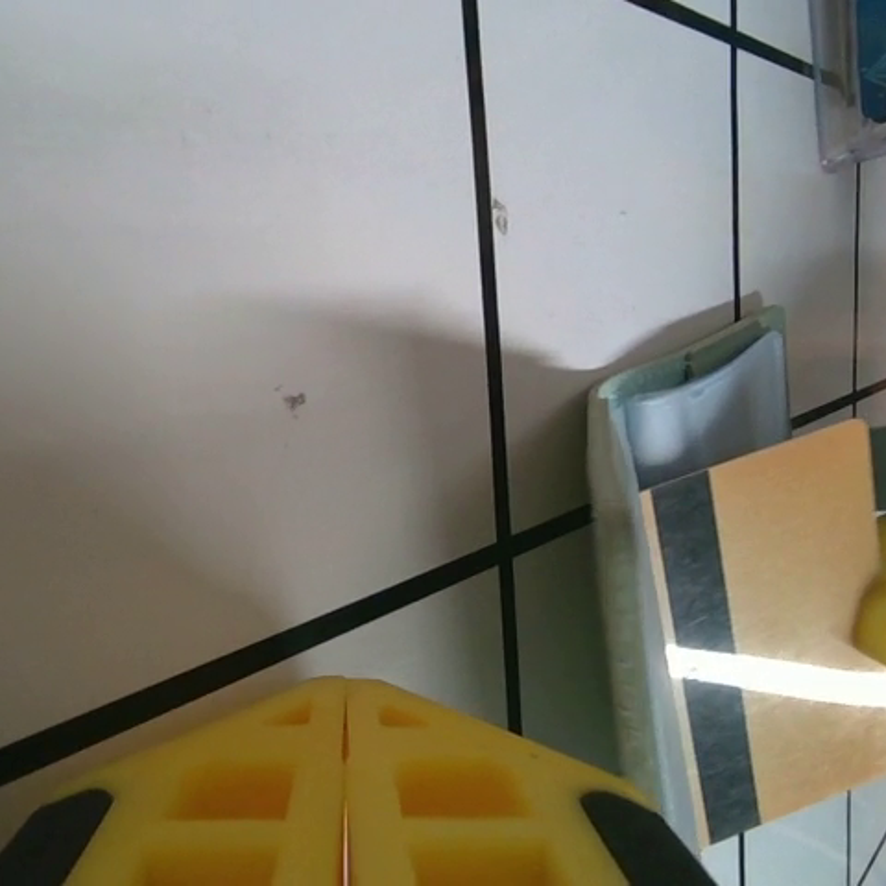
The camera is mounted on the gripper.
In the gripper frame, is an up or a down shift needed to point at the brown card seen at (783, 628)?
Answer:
down
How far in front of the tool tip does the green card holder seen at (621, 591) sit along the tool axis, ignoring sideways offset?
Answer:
4.2 cm
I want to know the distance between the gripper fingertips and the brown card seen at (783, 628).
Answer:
10.4 cm
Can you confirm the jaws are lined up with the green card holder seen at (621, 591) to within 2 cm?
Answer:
no
